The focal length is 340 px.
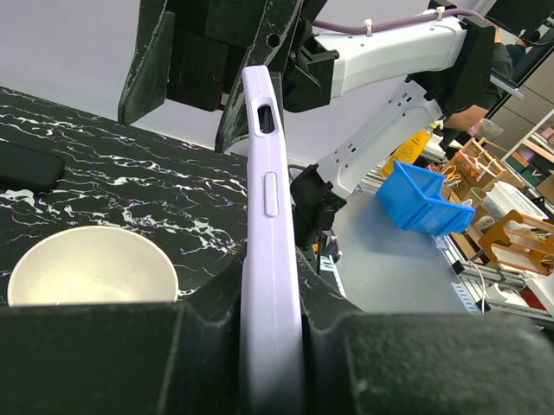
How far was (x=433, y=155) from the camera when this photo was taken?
4.754 ft

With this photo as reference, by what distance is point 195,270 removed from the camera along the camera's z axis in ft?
1.632

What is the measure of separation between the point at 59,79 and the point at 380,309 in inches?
30.13

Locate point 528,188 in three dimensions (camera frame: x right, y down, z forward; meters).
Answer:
(2.418, -0.219, 3.225)

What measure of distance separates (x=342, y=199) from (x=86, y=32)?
56.2cm

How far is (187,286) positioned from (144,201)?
170 mm

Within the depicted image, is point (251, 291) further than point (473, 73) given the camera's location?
No

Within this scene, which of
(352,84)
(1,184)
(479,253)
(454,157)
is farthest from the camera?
(454,157)

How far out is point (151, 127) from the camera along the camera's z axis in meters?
0.720

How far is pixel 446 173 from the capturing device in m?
3.577

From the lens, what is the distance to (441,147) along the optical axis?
1.497 metres

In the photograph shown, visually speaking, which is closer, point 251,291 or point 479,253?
point 251,291

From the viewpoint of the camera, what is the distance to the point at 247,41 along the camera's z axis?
0.233 meters

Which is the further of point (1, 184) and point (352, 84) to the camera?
point (1, 184)

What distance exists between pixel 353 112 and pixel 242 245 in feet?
1.548

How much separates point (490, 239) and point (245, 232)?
2.310 m

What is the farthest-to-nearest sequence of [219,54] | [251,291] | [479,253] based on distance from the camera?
[479,253], [219,54], [251,291]

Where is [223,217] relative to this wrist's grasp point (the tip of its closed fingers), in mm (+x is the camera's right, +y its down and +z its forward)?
(-96, -7, 459)

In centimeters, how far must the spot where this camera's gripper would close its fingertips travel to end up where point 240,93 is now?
10.5

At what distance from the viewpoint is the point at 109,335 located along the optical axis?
0.032m

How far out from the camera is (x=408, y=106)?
46.7 cm

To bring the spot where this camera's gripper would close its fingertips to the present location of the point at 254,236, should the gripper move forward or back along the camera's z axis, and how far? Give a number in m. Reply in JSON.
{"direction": "back", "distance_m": 0.065}

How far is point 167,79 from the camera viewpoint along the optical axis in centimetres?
23.8

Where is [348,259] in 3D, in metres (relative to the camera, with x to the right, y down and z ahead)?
(0.141, 0.099, 0.679)

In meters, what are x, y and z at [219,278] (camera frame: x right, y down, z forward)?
(-0.018, 0.020, 0.101)

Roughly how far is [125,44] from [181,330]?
0.746 meters

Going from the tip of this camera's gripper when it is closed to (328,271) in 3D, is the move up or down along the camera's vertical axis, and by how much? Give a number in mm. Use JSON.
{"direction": "down", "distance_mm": 94}
